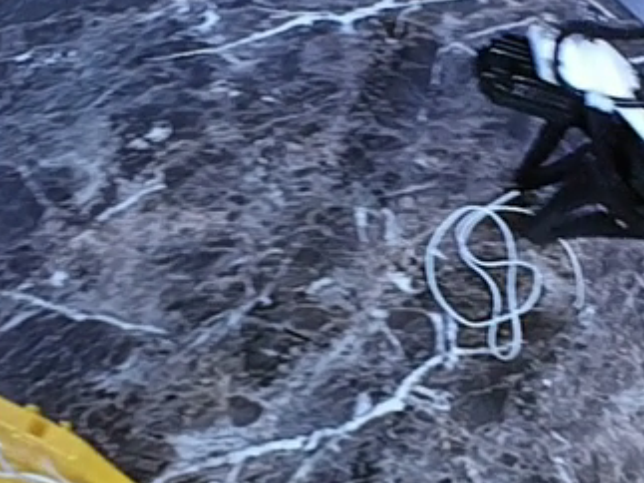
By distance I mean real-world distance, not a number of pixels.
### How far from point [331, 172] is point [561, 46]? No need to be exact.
15 cm

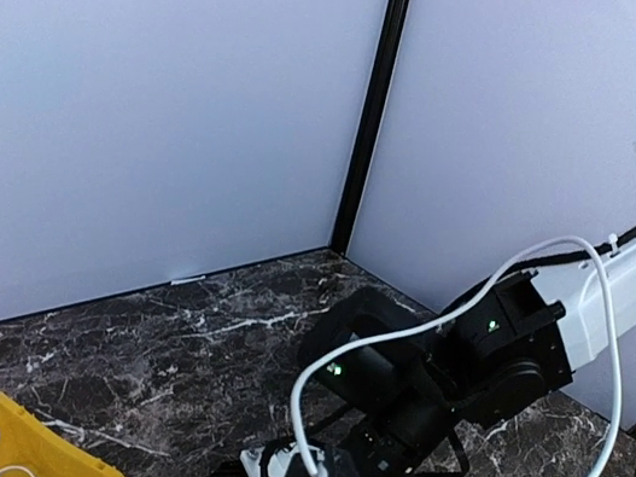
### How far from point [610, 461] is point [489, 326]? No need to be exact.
43 cm

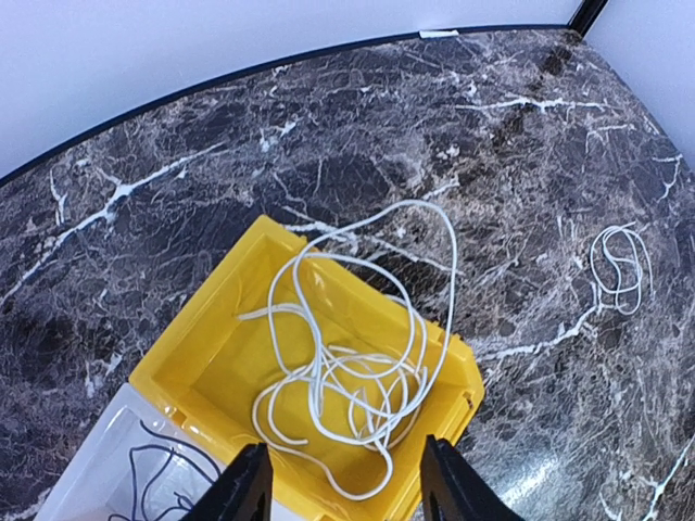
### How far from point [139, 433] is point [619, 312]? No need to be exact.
41 cm

